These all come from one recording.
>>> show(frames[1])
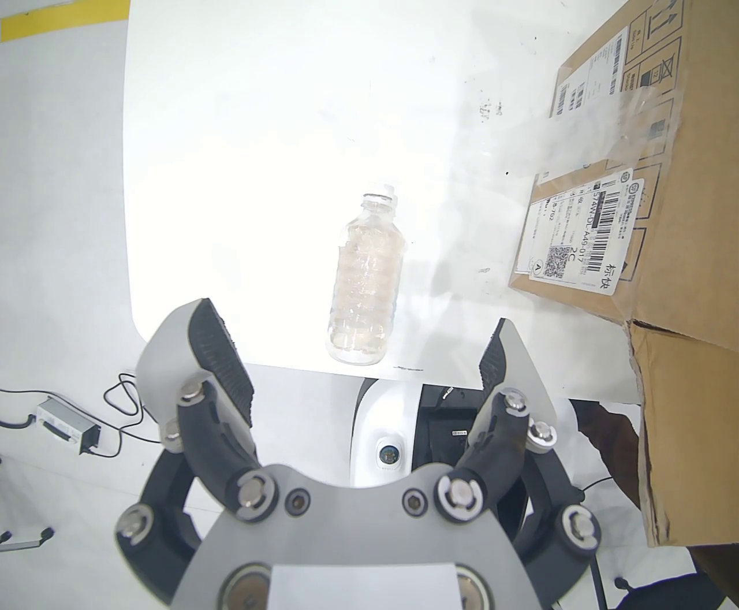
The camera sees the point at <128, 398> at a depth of 108.0 centimeters.
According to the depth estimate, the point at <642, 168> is 15.2 centimeters from the camera.
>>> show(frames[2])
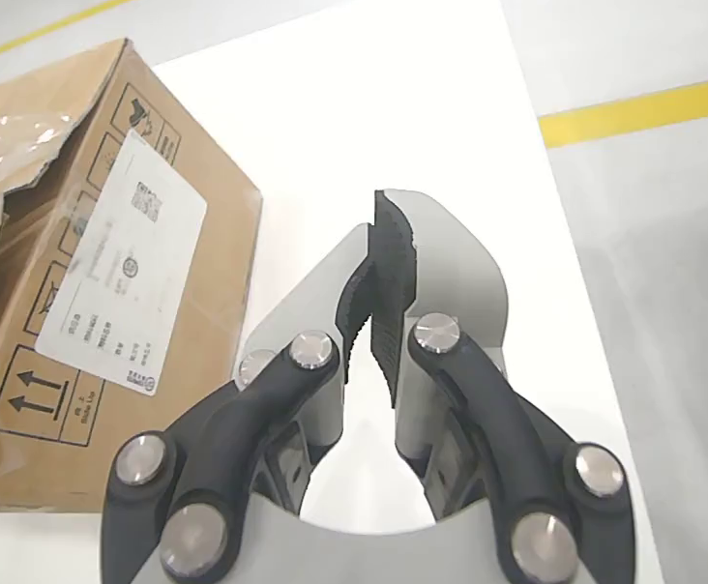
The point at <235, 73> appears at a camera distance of 49.1 centimeters.
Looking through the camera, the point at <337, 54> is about 44.3 centimeters away.
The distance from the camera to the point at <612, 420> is 23.9 centimeters.
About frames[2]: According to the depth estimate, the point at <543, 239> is 28.9 centimeters from the camera.
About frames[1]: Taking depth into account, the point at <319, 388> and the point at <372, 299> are 84.1 centimeters apart.
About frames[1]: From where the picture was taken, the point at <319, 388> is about 104.0 centimeters away.
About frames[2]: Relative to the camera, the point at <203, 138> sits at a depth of 31.9 centimeters.
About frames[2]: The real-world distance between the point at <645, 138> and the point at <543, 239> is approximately 84.8 centimeters.
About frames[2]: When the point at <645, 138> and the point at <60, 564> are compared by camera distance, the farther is the point at <645, 138>.
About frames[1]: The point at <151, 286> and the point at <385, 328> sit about 29.8 centimeters from each other.
